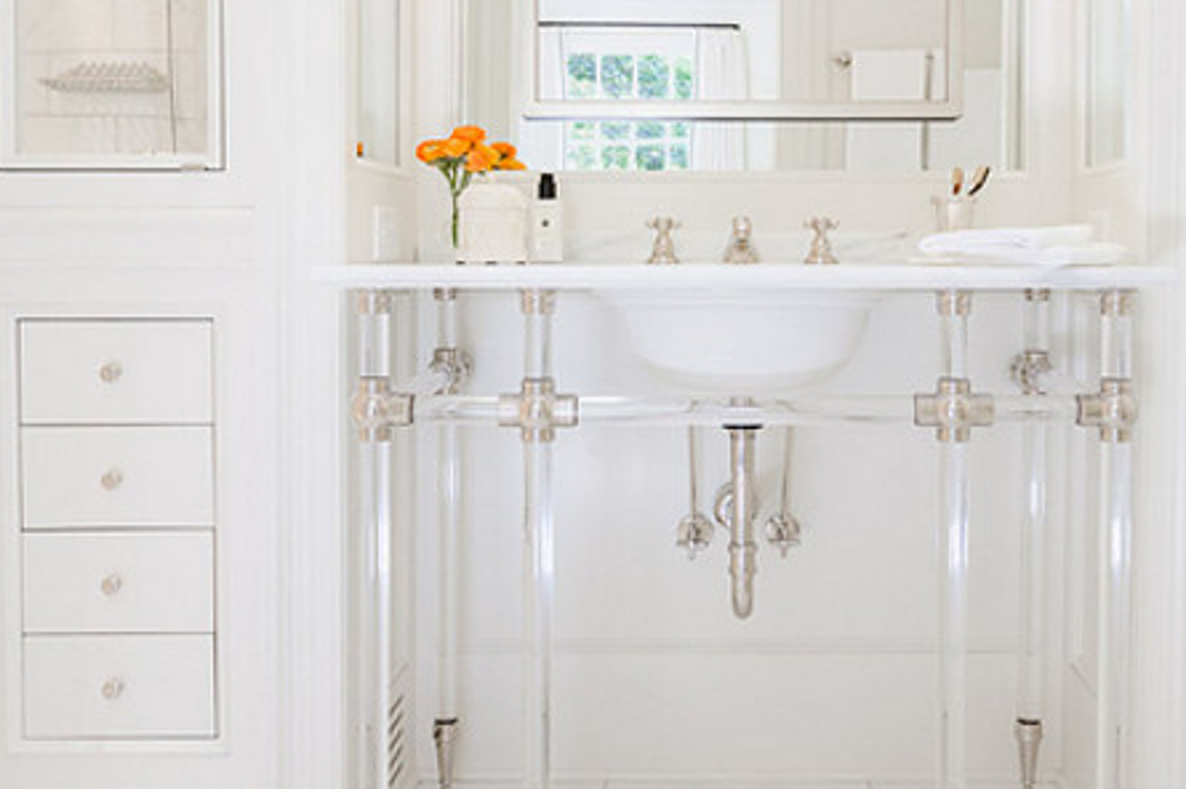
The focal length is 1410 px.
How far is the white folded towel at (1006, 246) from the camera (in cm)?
188.0
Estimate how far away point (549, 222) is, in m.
2.285
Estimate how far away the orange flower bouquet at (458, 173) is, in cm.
224.6
